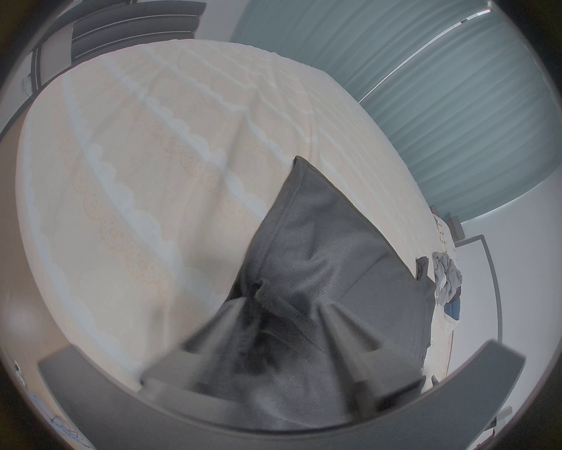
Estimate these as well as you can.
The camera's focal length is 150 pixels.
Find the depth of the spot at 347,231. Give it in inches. Approx. 6.7 inches
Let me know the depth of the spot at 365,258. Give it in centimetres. Approx. 16.9 centimetres
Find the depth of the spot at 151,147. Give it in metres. Approx. 0.093 metres
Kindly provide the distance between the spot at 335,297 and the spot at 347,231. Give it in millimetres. Approx. 79 millimetres
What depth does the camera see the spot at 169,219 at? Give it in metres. Approx. 0.089 metres
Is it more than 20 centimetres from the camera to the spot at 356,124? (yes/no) Yes
